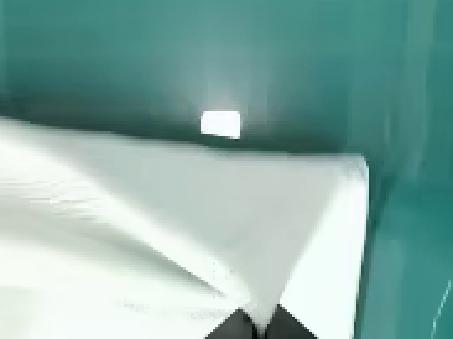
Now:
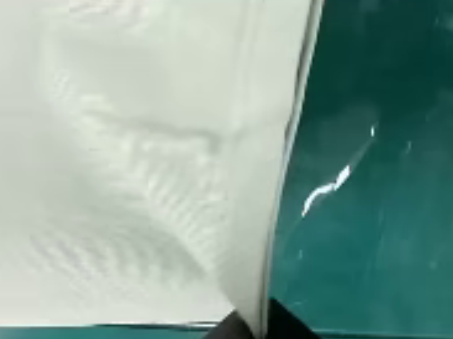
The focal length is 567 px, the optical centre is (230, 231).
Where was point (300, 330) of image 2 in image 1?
on the gripper
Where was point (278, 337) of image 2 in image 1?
on the gripper
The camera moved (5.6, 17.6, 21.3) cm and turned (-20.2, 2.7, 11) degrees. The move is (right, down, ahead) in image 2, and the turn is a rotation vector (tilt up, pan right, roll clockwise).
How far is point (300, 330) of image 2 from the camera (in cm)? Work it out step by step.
In image 1: it moves with the camera, so can't triangulate
Depth ≈ 14.5 cm
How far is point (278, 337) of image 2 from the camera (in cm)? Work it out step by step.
In image 1: it moves with the camera, so can't triangulate
Depth ≈ 14.0 cm
